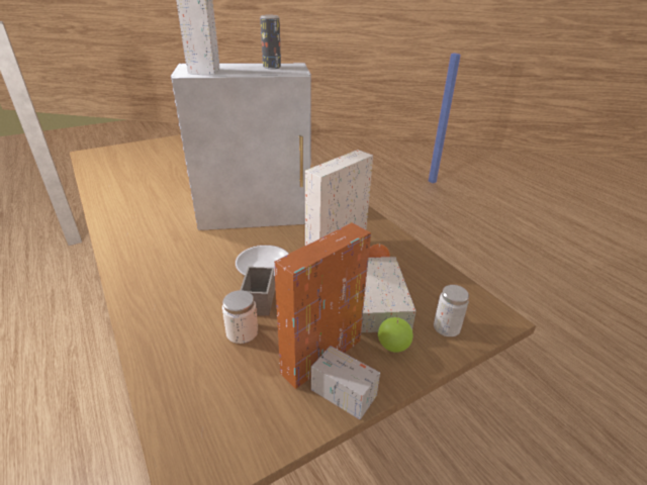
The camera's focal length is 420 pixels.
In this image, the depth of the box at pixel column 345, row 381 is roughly 0.79 metres.
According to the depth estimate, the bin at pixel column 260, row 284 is 1.11 metres from the camera.
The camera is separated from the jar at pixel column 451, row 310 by 0.94 metres.
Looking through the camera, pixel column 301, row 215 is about 1.38 metres away.
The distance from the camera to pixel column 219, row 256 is 1.24 metres.
